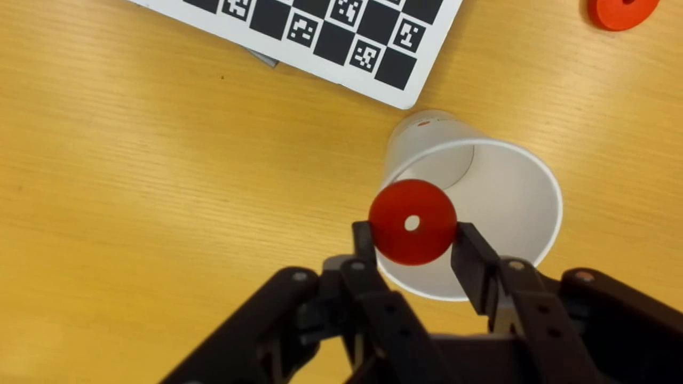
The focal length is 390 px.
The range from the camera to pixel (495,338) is 0.096 m.
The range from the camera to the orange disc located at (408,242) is 0.164 m.
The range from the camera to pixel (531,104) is 0.265 m.
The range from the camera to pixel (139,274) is 0.341 m.
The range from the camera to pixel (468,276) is 0.151 m.
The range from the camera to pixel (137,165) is 0.296 m.
